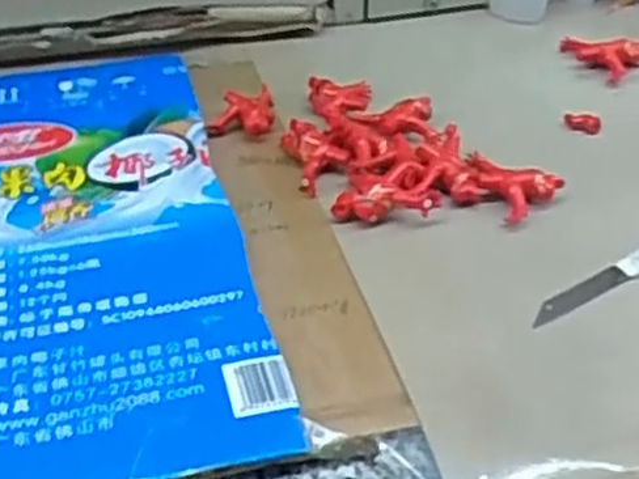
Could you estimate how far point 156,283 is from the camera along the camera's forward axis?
0.367 metres

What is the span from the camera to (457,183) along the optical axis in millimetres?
415

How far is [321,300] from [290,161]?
0.336ft

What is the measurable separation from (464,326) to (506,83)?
0.215 m

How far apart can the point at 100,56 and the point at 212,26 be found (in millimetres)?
70

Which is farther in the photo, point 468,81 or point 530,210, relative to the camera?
point 468,81

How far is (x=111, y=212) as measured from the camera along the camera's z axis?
406mm

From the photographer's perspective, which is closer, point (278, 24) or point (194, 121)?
point (194, 121)

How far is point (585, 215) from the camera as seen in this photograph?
1.370ft

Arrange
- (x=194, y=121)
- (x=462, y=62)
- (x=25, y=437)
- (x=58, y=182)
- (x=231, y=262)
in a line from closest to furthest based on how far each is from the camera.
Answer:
(x=25, y=437)
(x=231, y=262)
(x=58, y=182)
(x=194, y=121)
(x=462, y=62)

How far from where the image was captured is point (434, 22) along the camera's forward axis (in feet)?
1.842

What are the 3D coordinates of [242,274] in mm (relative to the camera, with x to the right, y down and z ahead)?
(-32, 15, 374)

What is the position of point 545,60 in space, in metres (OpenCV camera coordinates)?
(0.135, -0.107, 0.535)

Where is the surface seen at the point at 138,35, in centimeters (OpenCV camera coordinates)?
(-10.7, -12.0, 52.1)

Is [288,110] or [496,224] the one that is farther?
[288,110]

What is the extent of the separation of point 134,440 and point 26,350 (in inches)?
2.52

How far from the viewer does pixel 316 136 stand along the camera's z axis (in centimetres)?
43.6

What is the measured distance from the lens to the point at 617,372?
1.142ft

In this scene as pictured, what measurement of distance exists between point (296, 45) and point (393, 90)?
0.066m

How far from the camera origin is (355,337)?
13.83 inches

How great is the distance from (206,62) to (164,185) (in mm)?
127

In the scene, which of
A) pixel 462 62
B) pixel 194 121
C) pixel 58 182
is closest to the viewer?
pixel 58 182

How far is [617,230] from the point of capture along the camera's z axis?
411 mm
